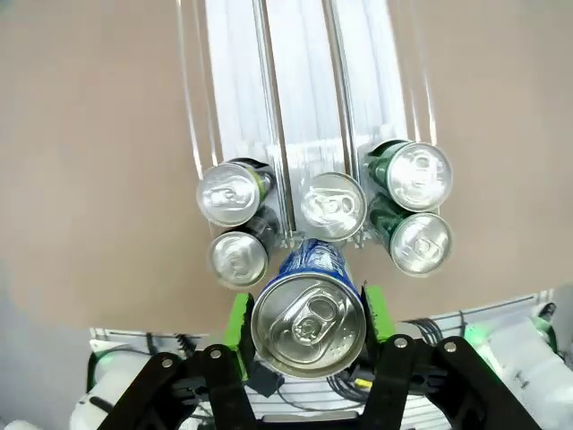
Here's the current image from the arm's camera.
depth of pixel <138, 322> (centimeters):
44.6
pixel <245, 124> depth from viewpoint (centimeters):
35.7
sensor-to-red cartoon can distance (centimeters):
No red cartoon can visible.
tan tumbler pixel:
No tan tumbler in this image.
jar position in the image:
Jar not found.
